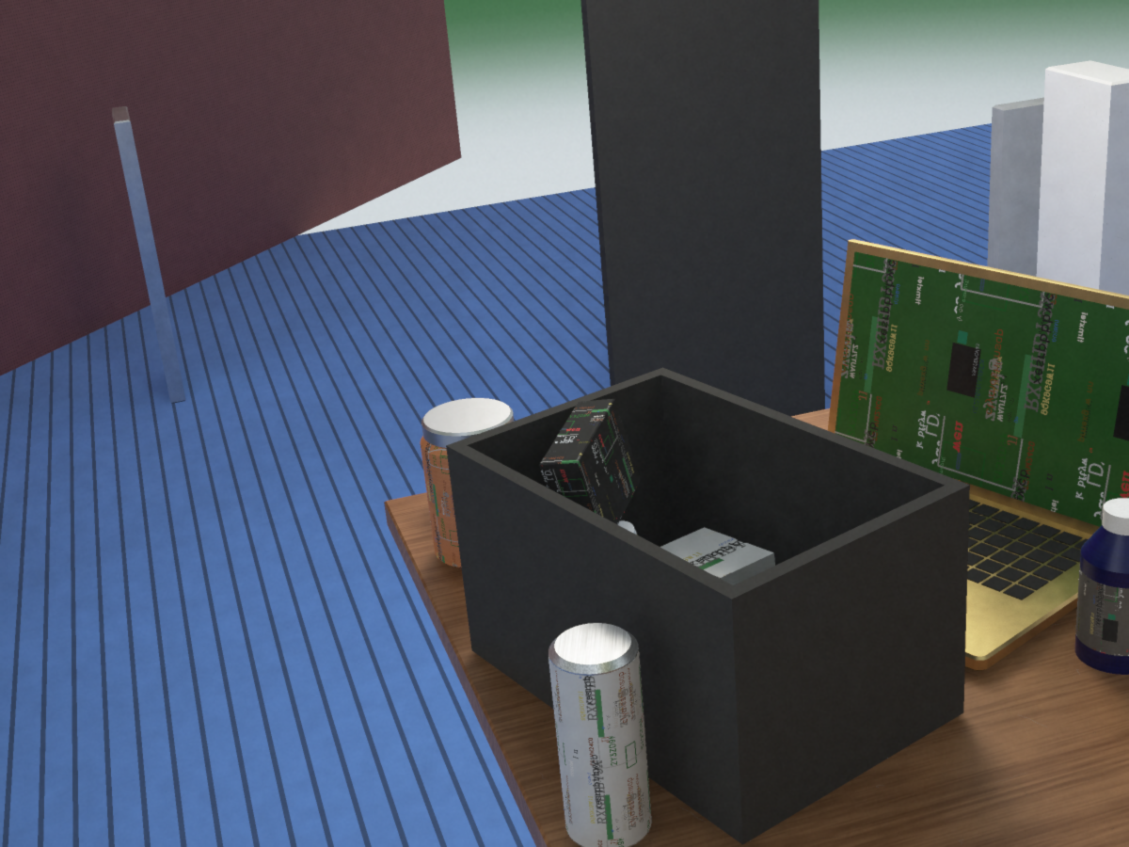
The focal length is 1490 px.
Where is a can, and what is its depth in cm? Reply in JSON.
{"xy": [600, 735], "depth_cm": 86.3}
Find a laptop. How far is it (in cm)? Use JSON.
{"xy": [992, 416], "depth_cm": 123.4}
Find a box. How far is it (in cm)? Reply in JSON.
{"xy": [593, 460], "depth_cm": 102.7}
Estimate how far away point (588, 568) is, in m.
0.94
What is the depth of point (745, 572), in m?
1.05
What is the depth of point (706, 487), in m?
1.14
